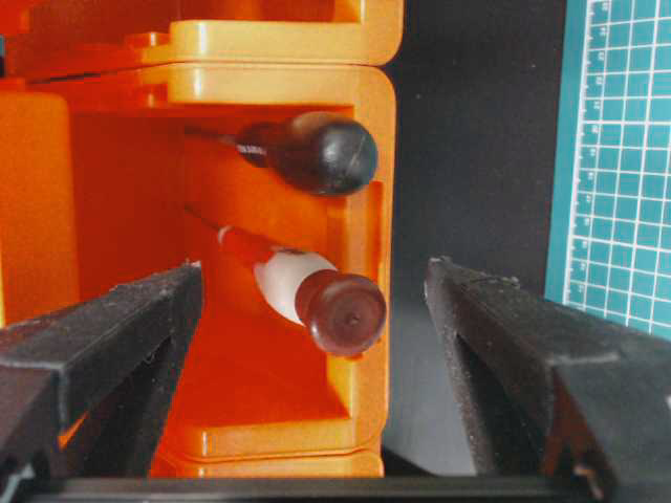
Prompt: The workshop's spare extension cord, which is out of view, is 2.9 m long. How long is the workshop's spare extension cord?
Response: The spare extension cord is 2.9 m long.

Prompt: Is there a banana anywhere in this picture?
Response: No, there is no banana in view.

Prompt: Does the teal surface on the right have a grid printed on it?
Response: Yes, it does.

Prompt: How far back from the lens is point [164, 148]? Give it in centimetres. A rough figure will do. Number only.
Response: 30

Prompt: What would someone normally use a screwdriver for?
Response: It is normally used to tighten or loosen screws.

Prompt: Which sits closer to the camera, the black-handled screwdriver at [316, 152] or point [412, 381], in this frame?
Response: black-handled screwdriver at [316, 152]

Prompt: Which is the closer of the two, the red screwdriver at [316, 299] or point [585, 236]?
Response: red screwdriver at [316, 299]

